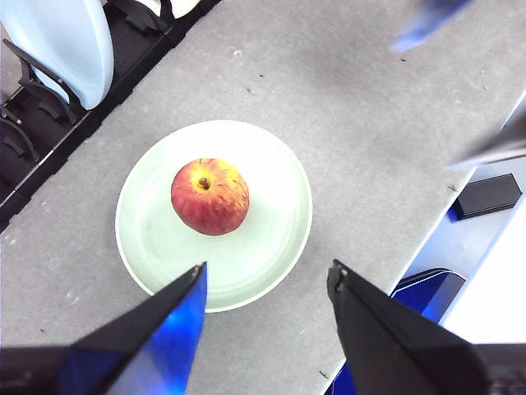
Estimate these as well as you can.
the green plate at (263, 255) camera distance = 372 mm.
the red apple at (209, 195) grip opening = 68 mm.
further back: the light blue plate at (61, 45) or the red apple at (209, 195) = The light blue plate.
